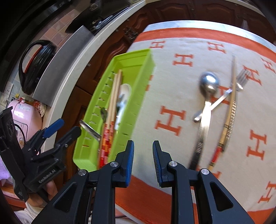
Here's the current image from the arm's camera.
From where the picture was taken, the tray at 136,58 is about 240 millimeters away.
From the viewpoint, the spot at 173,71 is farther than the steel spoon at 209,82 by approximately 51 millimeters.
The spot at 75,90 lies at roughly 314 millimeters from the camera.
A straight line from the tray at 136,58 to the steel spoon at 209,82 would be 182 millimeters long.
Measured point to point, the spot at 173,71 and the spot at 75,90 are 328 millimeters apart.
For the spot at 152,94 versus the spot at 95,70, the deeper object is the spot at 95,70.
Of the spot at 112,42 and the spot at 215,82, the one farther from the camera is the spot at 112,42.
